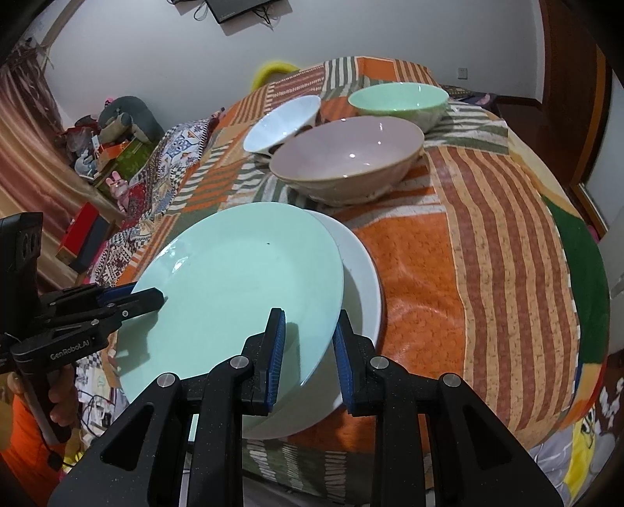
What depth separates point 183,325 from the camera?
0.511 ft

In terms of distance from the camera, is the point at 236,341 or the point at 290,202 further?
the point at 290,202

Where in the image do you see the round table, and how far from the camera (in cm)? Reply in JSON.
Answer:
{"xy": [488, 273], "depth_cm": 14.5}

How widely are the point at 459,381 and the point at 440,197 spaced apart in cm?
17.8

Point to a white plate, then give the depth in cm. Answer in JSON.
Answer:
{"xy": [363, 281], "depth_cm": 15.9}

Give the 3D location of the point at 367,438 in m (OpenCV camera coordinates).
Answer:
(0.040, 0.116, 0.120)

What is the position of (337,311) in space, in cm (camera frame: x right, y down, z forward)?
(1.5, 2.4, 11.2)

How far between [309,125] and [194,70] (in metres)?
1.467

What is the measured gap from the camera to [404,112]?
223 millimetres

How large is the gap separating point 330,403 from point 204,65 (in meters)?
1.719

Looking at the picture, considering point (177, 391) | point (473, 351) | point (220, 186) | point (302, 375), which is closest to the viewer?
point (177, 391)

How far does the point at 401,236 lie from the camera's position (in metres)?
0.180

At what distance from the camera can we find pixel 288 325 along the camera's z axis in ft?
0.420

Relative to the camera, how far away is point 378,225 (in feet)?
0.636

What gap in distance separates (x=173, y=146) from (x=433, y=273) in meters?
0.881

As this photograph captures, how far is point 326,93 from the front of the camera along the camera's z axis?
0.505 metres

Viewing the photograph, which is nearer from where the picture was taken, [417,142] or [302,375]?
[302,375]

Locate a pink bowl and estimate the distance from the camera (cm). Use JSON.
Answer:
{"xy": [347, 156], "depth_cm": 26.5}

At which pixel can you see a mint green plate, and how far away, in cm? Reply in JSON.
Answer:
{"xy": [242, 289], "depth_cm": 15.8}

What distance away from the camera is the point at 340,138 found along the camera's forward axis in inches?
10.45

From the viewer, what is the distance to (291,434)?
124 mm

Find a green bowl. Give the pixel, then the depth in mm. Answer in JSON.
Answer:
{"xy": [398, 100], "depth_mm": 298}
